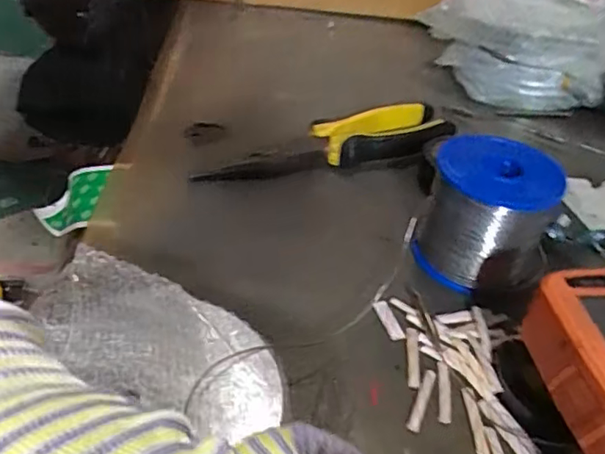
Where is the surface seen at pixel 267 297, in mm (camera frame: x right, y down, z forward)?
(-18, 36, 291)

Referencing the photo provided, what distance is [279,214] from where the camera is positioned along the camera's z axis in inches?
13.64

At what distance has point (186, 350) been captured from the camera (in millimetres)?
234

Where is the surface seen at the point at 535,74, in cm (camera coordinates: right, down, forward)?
(19.8, -13.0, 48.9)

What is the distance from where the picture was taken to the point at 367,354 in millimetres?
277

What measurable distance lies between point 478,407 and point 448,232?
0.10m

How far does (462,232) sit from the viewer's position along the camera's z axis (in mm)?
307

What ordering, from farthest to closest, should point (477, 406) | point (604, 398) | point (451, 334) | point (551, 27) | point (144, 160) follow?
point (551, 27), point (144, 160), point (451, 334), point (477, 406), point (604, 398)

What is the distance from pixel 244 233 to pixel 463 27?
303 millimetres

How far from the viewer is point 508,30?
0.47 m

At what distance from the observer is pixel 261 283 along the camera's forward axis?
0.30 m

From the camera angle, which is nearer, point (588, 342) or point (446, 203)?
point (588, 342)

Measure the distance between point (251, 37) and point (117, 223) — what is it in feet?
1.04

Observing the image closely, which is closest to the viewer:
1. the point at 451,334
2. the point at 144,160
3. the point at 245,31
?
the point at 451,334

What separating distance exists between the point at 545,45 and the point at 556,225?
198 mm

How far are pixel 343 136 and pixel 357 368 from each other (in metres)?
0.18

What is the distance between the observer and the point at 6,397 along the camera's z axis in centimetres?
13.0

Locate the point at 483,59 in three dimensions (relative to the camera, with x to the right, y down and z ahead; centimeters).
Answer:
(15.7, -14.5, 49.9)

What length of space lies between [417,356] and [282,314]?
0.07 metres

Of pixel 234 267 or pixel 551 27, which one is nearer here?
pixel 234 267

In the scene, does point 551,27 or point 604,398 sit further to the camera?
point 551,27

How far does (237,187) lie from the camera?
0.37 m

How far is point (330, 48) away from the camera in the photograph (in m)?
0.58
